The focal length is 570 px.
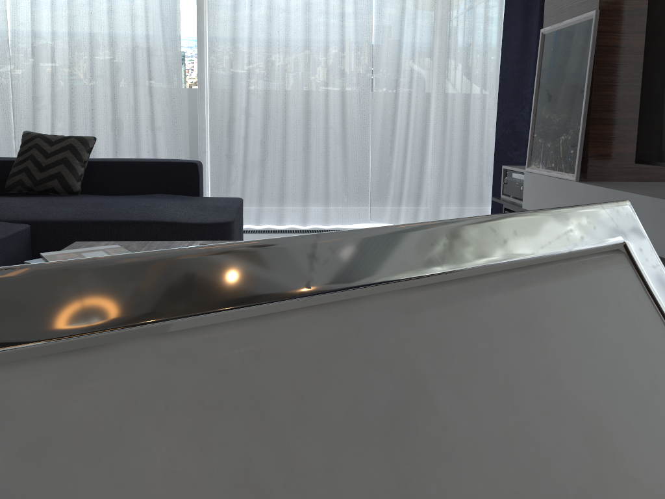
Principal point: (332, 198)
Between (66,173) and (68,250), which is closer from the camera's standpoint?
(68,250)

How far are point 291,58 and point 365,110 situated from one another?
24.2 inches

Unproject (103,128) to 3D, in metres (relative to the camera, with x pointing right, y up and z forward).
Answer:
(-1.56, 0.47, 3.92)

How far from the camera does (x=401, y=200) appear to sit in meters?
4.08

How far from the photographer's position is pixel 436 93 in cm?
404

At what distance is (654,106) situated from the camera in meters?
2.22

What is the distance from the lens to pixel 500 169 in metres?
4.13

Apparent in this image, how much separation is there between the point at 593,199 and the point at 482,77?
6.40 feet

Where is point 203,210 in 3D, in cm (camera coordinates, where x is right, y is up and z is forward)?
(-64, -6, 285)

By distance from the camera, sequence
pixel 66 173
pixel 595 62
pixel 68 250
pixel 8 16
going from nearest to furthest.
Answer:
1. pixel 68 250
2. pixel 595 62
3. pixel 66 173
4. pixel 8 16

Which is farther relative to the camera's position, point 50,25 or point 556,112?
point 50,25

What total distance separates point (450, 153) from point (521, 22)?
1.02 m

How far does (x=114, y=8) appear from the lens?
3767 millimetres

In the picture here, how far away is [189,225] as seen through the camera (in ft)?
8.34

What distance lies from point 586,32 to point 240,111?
2.29 meters

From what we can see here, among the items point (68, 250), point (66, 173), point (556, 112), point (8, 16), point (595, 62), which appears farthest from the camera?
point (8, 16)

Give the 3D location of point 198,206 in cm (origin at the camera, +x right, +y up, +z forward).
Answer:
(-67, -4, 288)

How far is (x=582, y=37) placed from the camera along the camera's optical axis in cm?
244

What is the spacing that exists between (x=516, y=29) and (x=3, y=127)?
11.7 ft

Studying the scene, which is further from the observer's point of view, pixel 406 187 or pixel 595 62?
pixel 406 187

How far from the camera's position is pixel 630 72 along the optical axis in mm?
2385

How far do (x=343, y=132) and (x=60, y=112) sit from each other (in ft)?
6.28

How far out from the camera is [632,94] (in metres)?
2.40
